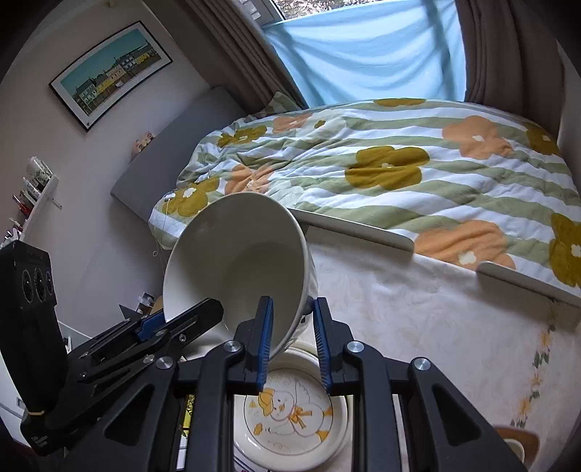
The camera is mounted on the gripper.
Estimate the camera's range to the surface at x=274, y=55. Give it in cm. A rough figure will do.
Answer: 103 cm
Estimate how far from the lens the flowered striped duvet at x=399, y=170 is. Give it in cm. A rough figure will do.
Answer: 61 cm
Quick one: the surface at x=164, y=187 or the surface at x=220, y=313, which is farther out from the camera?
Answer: The surface at x=164, y=187
